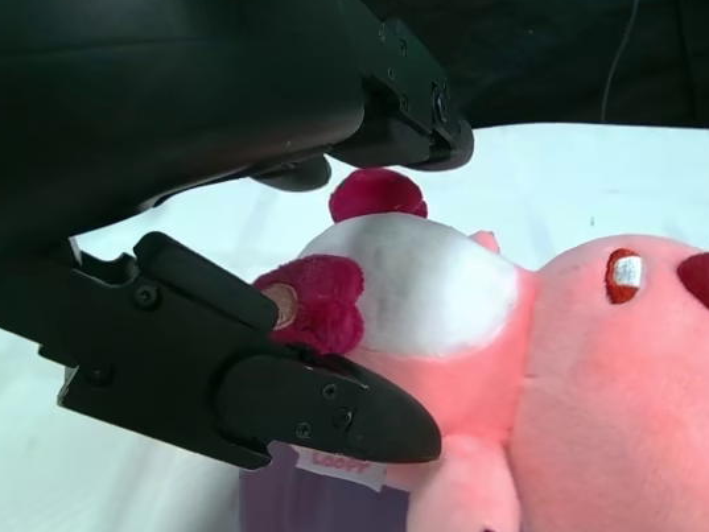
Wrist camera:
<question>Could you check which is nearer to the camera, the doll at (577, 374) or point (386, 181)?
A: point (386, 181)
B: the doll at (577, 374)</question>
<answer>B</answer>
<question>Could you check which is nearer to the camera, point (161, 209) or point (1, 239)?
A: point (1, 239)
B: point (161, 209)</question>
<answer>A</answer>
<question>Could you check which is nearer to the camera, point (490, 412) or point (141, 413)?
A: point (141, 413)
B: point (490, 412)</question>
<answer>A</answer>
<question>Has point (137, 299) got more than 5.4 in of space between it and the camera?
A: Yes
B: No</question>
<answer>B</answer>
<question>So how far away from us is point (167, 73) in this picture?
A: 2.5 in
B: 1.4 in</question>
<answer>A</answer>
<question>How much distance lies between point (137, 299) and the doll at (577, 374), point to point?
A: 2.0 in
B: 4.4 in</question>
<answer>B</answer>
